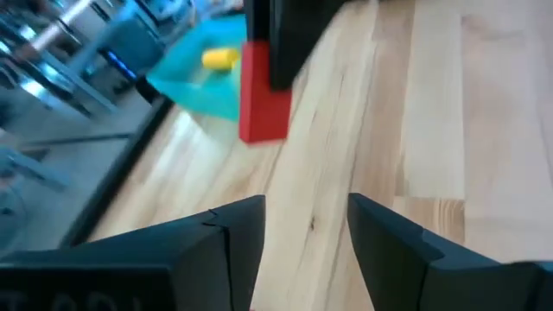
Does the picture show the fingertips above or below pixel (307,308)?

Above.

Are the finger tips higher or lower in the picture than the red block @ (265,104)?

Lower.

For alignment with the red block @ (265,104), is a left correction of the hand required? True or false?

True

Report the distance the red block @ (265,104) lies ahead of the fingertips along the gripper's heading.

3.0 inches forward.

